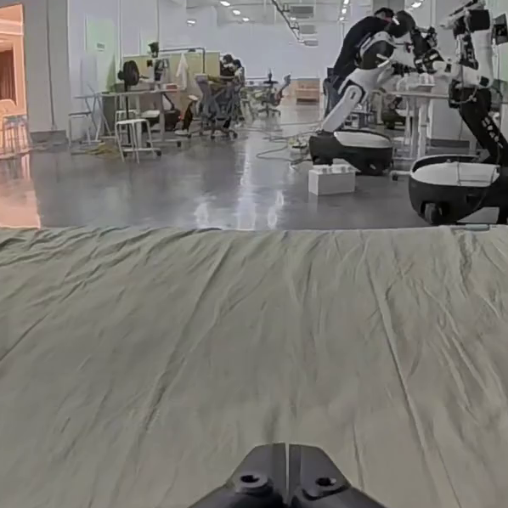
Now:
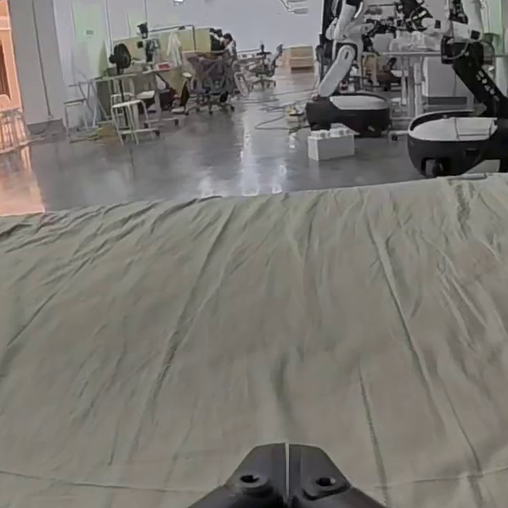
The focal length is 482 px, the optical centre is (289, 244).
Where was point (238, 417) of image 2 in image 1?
[225, 471]
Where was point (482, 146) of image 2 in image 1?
[483, 193]
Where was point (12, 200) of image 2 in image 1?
[8, 208]
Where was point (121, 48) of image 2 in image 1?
[131, 65]
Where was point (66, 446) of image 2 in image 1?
[44, 486]
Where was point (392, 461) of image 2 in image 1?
out of view
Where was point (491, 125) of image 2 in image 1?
[493, 172]
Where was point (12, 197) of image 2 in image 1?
[8, 204]
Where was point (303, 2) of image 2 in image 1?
[314, 34]
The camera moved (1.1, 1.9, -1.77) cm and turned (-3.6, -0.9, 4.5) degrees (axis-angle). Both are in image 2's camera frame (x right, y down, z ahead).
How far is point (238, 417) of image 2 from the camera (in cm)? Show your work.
Same point in image 1: (225, 471)
Lens distortion: too large to triangulate
Estimated depth ~ 40.8 cm
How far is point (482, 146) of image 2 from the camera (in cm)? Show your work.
Same point in image 1: (483, 193)
Lens distortion: too large to triangulate
Estimated depth ~ 250.8 cm
